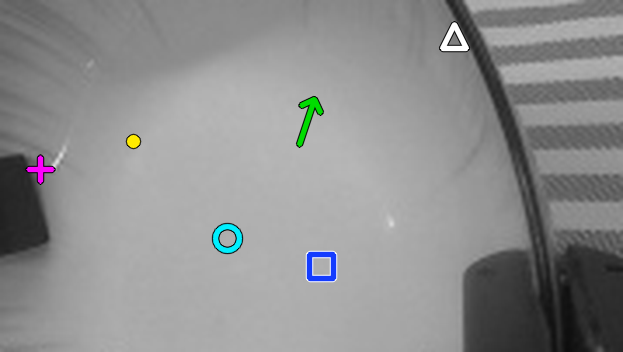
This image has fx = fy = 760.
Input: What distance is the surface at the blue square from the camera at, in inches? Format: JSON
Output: {"value_in": 6.7}
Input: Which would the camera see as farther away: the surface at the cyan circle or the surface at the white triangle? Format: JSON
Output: {"value": "surface at the cyan circle"}
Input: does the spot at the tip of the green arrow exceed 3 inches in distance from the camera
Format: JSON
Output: {"value": true}
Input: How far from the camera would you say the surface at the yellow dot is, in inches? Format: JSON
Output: {"value_in": 7.9}
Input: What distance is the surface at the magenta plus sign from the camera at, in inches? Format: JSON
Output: {"value_in": 8.2}
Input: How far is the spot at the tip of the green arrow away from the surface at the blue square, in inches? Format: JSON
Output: {"value_in": 1.4}
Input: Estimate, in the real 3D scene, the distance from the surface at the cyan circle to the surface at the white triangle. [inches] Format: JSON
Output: {"value_in": 3.3}
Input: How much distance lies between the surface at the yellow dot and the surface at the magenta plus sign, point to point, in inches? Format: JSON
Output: {"value_in": 1.0}
